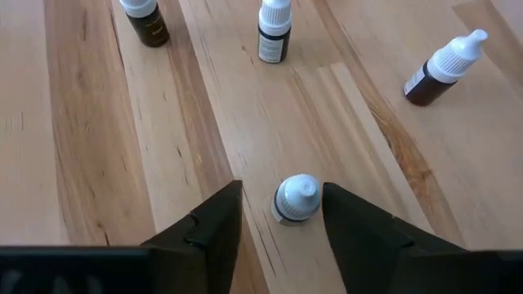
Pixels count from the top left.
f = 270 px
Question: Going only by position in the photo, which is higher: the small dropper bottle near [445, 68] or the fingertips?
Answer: The small dropper bottle near [445, 68] is higher in the photo.

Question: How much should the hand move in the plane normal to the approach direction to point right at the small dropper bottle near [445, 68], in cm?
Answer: It's 7.9 centimetres to the right and 4.9 centimetres up.

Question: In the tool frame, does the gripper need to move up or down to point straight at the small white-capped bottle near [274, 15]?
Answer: Move the gripper up.

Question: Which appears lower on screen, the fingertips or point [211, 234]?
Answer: Point [211, 234] is lower in the picture.

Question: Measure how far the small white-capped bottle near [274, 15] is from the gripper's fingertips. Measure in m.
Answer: Estimated at 0.088 metres.

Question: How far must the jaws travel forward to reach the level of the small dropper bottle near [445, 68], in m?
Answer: 0.037 metres along the approach axis.

